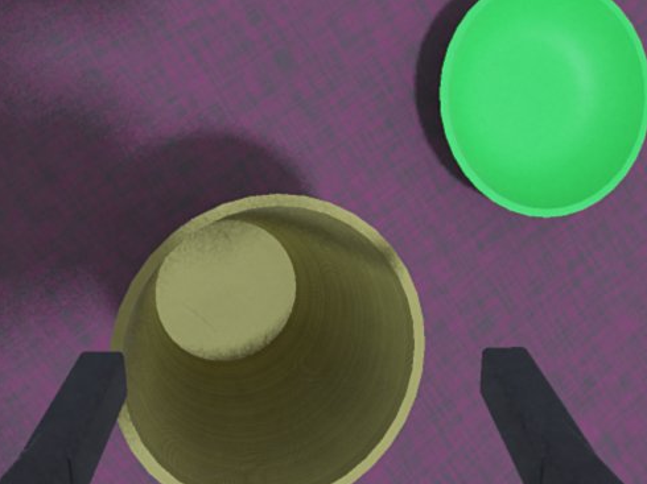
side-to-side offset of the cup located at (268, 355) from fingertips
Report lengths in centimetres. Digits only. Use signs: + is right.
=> -1.1
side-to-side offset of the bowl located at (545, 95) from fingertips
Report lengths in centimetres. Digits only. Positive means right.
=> +10.4
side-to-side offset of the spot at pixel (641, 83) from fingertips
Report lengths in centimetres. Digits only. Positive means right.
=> +14.0
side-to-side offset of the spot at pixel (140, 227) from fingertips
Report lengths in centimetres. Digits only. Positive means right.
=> -5.7
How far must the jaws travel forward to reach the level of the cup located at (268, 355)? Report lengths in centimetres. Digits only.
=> 10.0
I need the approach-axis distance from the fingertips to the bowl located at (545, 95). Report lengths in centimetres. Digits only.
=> 16.0
